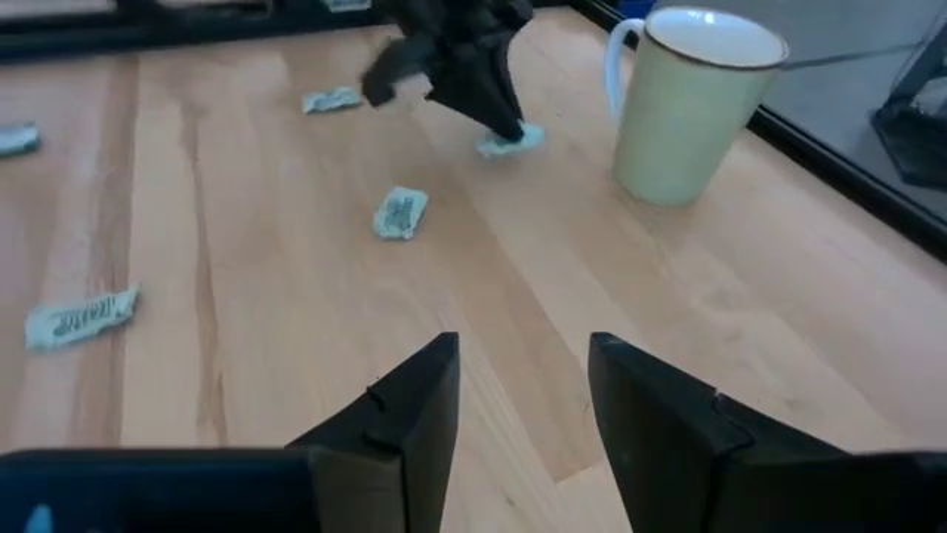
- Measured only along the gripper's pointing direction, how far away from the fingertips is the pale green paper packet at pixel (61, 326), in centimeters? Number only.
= 14.3
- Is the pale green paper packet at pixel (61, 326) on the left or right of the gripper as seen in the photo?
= left
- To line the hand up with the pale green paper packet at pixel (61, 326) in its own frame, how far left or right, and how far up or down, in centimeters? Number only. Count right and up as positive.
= [-24.4, -6.9]
